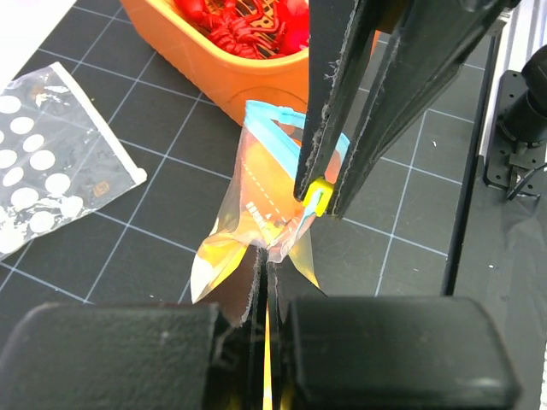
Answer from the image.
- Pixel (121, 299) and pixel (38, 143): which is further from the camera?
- Pixel (38, 143)
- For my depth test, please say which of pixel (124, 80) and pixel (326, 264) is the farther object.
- Pixel (124, 80)
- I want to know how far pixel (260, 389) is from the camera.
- 6.9 centimeters
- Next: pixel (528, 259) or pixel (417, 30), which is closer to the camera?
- Pixel (417, 30)
